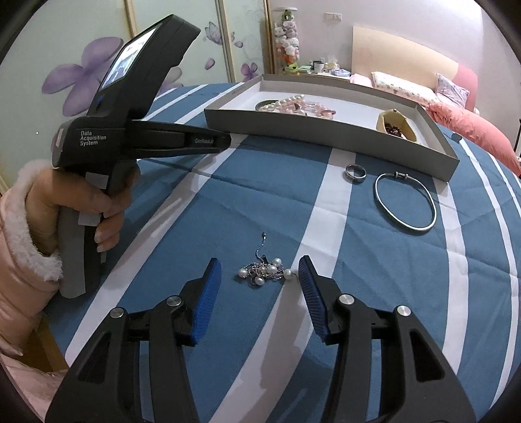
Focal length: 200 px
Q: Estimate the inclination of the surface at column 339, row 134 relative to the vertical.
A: 3 degrees
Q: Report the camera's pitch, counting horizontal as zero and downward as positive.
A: 50 degrees
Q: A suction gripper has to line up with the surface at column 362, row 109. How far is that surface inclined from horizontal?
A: 2 degrees
